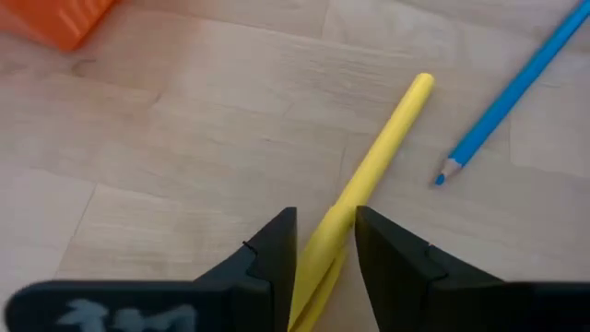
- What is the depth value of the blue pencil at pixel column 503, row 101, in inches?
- The blue pencil at pixel column 503, row 101 sits about 5 in away.
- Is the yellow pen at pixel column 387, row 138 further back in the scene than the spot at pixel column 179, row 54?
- no
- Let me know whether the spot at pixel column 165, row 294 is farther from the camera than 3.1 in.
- no
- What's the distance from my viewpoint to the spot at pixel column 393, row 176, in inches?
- Around 5 in.
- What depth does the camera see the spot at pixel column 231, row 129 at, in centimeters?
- Close to 13 cm.
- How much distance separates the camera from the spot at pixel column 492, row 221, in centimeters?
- I'd say 12 cm.
